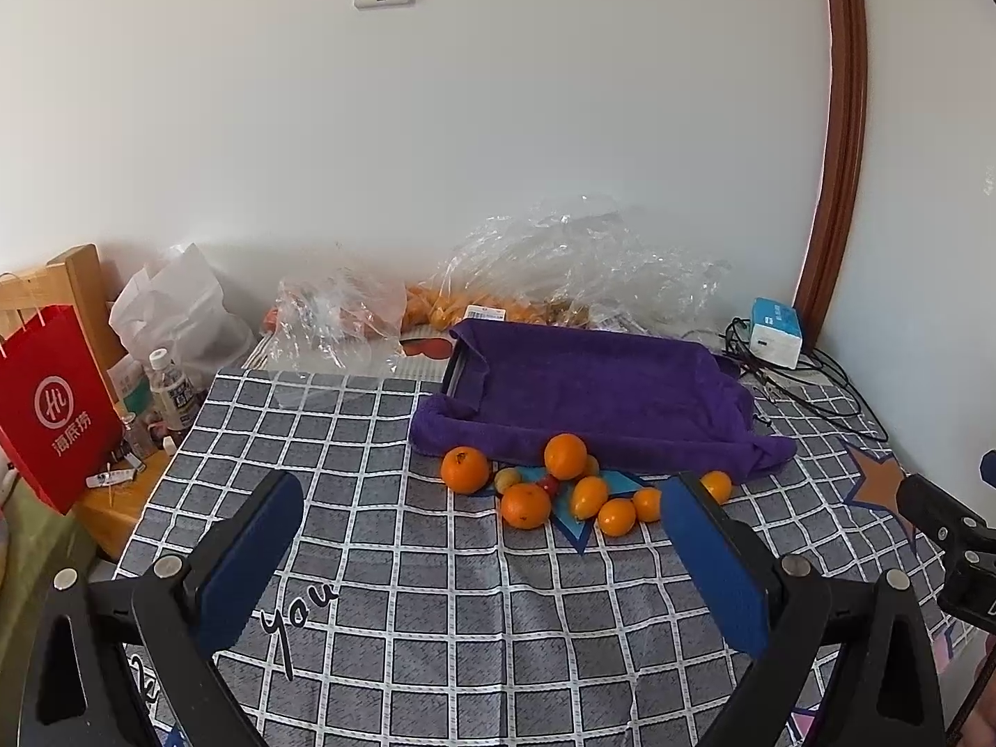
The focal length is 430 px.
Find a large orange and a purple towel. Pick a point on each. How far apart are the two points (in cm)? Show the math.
Large orange: pixel (464, 470), depth ≈ 35.2 cm
Purple towel: pixel (650, 403), depth ≈ 47.0 cm
Difference in the image plane ≈ 21.3 cm
Depth difference = 47.0 − 35.2 = 11.8 cm
Straight-line distance = √(difference in the image plane² + depth difference²) = √(21.3² + 11.8²) = 24.4 cm
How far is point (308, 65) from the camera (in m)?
0.501
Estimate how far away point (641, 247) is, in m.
0.609
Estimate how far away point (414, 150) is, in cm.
57.9
